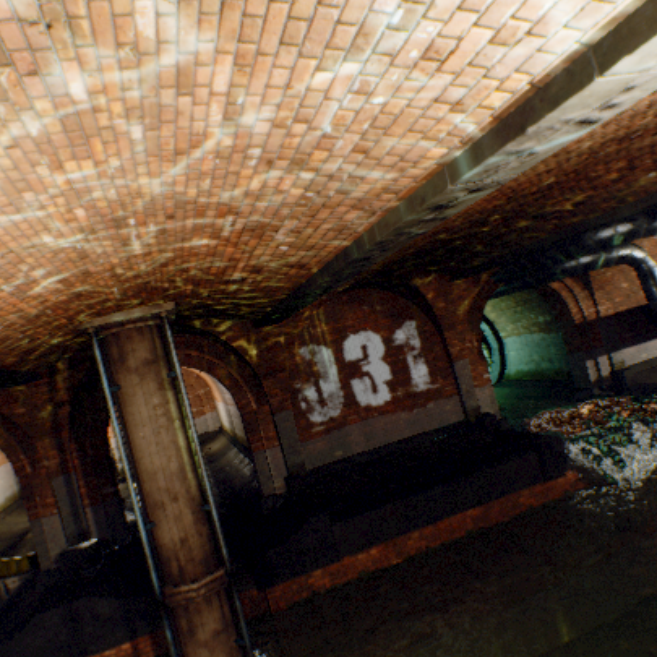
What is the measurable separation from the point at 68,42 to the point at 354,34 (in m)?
1.09

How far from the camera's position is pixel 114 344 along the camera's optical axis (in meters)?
7.90

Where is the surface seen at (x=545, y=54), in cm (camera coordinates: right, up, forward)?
(95, 120, 235)

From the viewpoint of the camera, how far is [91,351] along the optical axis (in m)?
10.1

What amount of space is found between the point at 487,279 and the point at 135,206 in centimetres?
1239

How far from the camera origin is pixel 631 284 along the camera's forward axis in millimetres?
16199

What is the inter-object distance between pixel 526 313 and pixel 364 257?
47.0 ft

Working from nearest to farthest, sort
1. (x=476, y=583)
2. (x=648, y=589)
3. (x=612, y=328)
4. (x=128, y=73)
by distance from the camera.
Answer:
(x=128, y=73) → (x=476, y=583) → (x=648, y=589) → (x=612, y=328)

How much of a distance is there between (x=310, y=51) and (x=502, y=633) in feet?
41.2

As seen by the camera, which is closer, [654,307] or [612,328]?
[654,307]

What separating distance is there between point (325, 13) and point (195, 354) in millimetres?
10749

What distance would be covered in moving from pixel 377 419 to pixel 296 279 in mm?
7205

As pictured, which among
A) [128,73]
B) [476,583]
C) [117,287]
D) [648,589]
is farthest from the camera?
[648,589]

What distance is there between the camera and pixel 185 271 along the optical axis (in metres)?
6.04

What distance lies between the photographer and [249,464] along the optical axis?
17974mm

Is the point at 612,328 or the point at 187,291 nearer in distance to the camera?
the point at 187,291

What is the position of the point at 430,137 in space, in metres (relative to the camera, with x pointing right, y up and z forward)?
(0.59, 1.11, 3.08)

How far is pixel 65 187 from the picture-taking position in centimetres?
304

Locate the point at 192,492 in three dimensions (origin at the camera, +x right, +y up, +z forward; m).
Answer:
(-2.15, -2.57, 7.98)

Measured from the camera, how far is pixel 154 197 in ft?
11.7

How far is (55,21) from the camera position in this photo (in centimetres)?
177

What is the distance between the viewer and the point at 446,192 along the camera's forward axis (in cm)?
362
